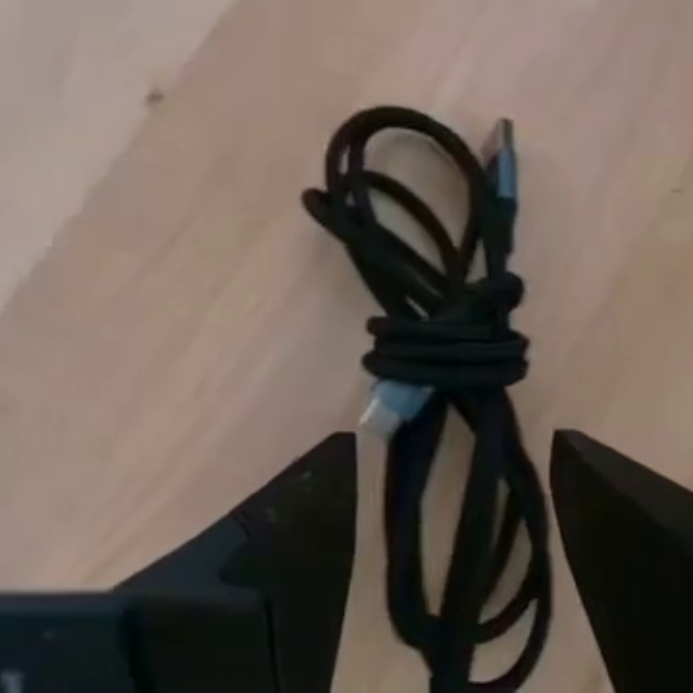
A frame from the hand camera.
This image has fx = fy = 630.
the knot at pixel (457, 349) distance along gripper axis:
0.051 m.
